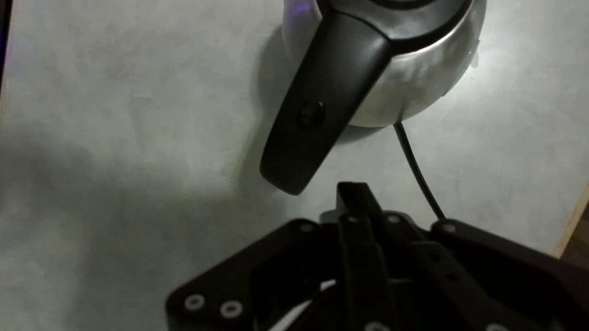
1. Which one is closer up, the spot at pixel 41,135 or the button at pixel 313,114?
button at pixel 313,114
2. What's the camera depth reading for the spot at pixel 261,77, in meters? Just the number.
0.411
3. Say the depth of the spot at pixel 202,137. I need it in meters. Just the number.
0.433
